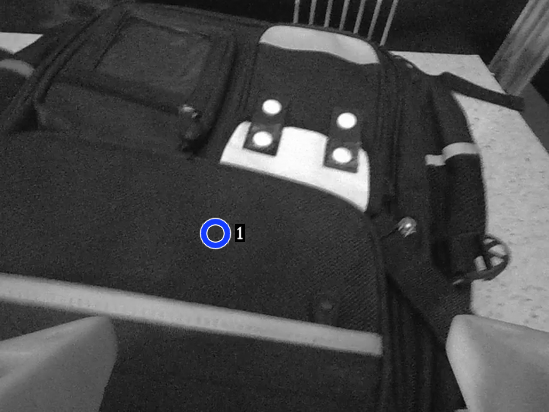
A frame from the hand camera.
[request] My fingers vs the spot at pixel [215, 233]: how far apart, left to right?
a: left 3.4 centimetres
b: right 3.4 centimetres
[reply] a
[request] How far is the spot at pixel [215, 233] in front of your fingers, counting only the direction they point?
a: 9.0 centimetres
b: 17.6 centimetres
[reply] a
